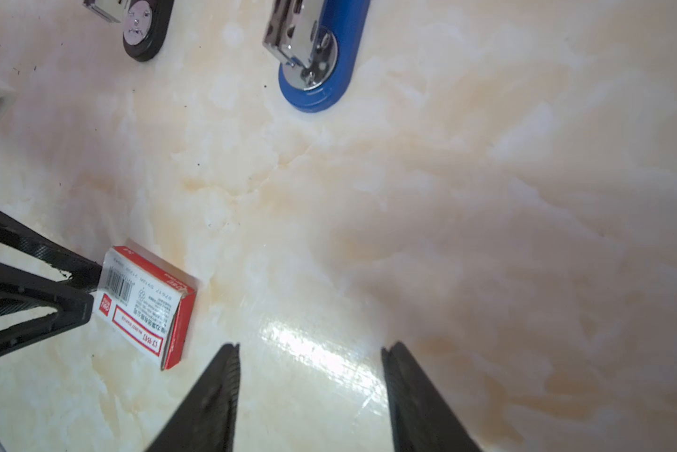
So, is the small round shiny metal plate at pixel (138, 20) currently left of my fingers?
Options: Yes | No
Yes
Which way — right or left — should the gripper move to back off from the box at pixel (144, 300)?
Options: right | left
right
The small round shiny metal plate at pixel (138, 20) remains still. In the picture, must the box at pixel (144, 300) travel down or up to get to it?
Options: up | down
up
